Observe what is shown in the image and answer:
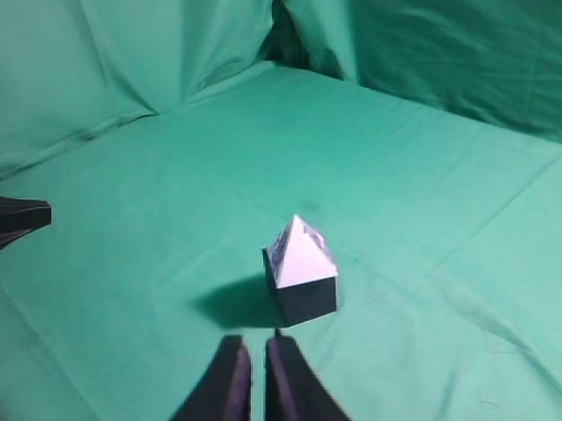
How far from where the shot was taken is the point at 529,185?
0.693 meters

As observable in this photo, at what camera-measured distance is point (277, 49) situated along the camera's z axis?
1.118 meters

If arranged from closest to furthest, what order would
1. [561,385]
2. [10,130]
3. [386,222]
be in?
1. [561,385]
2. [386,222]
3. [10,130]

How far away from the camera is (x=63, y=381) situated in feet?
1.724

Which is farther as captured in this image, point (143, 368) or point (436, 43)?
point (436, 43)

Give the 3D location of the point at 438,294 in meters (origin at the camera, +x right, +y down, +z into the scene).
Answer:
(0.160, 0.086, 0.566)

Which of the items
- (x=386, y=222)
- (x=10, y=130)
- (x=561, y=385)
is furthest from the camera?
(x=10, y=130)

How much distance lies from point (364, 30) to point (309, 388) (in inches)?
36.39

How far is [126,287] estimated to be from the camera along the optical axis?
62.2 cm

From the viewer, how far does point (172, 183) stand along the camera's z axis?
0.798m

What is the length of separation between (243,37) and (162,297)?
58.1cm

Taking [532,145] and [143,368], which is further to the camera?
[532,145]

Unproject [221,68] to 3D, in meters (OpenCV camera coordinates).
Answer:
(-0.111, -0.265, 1.017)

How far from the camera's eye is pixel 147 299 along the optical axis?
60.4cm

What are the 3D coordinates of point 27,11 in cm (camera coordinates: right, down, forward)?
(-33.9, -26.6, 72.3)

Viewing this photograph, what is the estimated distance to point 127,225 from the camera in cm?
72.2

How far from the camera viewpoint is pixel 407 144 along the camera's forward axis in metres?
0.809

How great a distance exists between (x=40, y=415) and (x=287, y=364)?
48.4cm

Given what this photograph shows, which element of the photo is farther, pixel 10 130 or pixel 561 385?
pixel 10 130

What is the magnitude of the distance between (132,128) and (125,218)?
0.933 feet

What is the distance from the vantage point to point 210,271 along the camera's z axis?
2.056 feet

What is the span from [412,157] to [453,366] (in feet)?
1.168

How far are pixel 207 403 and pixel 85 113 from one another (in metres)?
0.860
